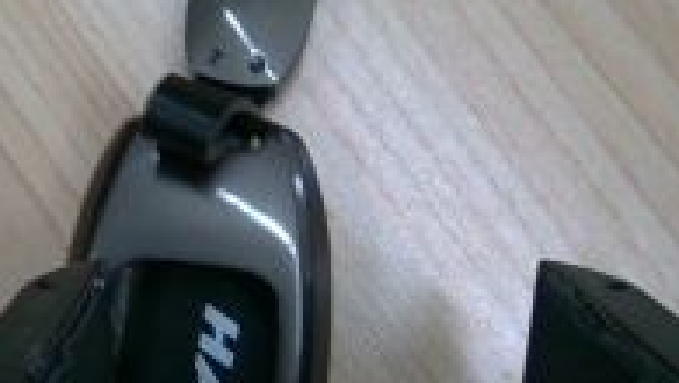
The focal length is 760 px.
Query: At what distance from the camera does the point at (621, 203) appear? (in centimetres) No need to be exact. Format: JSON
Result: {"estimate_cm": 14}
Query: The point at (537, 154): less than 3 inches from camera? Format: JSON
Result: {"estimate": false}
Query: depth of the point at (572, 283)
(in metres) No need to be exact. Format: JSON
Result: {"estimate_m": 0.09}
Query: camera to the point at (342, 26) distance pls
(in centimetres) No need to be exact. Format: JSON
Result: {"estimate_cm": 14}
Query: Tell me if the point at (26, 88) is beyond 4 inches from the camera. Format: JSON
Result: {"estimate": true}
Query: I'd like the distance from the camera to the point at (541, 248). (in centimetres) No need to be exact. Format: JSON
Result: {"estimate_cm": 13}
